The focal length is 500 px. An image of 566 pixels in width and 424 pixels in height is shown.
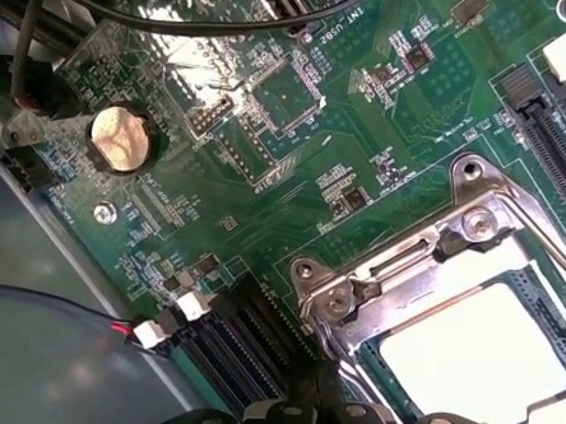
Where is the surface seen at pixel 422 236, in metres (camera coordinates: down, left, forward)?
(0.007, -0.039, 0.140)

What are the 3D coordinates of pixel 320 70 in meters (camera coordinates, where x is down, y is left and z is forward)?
(-0.039, -0.010, 0.140)

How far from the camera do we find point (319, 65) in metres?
0.140

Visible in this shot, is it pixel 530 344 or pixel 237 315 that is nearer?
pixel 530 344

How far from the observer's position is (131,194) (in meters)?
0.166

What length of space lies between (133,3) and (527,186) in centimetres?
12.2

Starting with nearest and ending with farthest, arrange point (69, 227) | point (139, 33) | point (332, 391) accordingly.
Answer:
point (332, 391) → point (139, 33) → point (69, 227)

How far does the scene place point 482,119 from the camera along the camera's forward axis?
0.133 m

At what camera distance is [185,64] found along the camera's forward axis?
0.149 meters

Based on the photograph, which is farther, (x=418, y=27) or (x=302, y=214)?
(x=302, y=214)

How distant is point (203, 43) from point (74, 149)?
0.190 feet

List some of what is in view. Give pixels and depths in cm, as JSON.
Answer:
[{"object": "coin battery", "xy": [116, 138], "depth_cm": 15.6}, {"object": "socket", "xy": [490, 325], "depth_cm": 14.0}, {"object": "cpu", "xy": [477, 348], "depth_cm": 14.3}]

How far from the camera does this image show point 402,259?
0.142 meters

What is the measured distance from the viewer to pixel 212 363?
0.562 ft

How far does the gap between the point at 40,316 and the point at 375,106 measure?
117 mm

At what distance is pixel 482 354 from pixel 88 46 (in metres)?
0.150

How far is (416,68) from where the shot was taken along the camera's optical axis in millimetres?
133

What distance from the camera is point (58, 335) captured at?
151 mm
